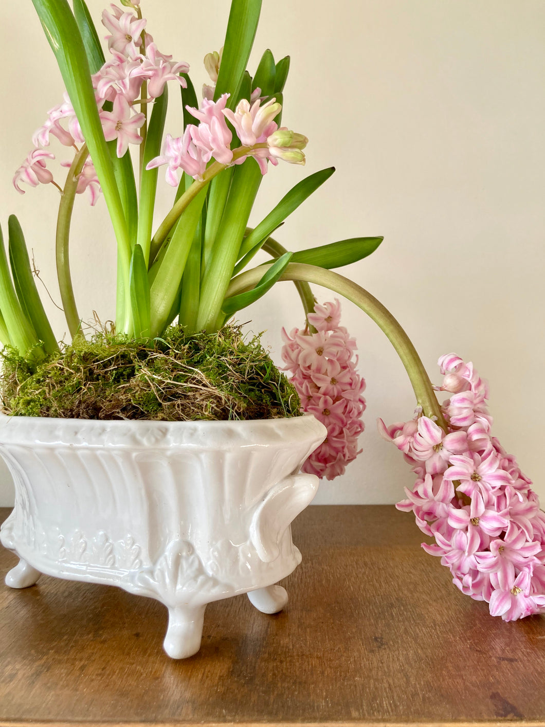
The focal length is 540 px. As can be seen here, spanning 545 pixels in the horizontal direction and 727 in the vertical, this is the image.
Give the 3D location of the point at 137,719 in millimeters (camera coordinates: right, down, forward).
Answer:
(-90, 235, 356)

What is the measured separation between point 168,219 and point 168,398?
18cm

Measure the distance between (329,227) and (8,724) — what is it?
859 millimetres

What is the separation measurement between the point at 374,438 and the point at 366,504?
126mm

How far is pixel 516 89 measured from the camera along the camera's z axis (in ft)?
3.24

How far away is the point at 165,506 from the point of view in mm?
444

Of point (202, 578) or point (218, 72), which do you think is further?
point (218, 72)

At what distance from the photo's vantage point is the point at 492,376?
39.8 inches

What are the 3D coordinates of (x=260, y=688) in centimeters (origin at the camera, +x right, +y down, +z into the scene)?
(-1, 24, 40)

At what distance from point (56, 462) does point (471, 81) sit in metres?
0.97

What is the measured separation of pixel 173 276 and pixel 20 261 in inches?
7.4

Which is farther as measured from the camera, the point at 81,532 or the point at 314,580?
the point at 314,580

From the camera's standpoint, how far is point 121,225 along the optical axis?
0.52 m

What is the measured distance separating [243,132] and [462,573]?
0.43 meters

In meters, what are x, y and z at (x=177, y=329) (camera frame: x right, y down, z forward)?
(-0.09, -0.03, 0.50)

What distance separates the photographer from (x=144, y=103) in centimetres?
53

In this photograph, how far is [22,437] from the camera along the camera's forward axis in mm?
438

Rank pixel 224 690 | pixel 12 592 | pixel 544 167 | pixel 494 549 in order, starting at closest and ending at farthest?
pixel 224 690, pixel 494 549, pixel 12 592, pixel 544 167

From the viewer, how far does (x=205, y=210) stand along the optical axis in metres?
0.59

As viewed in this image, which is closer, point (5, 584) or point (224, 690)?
point (224, 690)

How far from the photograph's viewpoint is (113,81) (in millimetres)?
484

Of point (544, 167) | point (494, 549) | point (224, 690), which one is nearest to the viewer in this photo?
point (224, 690)

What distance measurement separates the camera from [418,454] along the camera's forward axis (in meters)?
0.50
